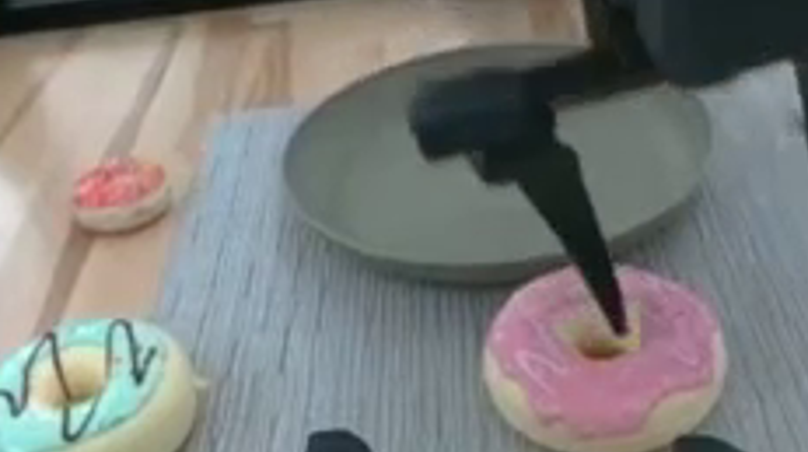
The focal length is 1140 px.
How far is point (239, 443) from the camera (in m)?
0.41
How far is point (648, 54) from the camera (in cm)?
33.6
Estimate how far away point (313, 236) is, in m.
0.52
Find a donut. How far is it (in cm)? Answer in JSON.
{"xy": [599, 394], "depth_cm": 37.5}
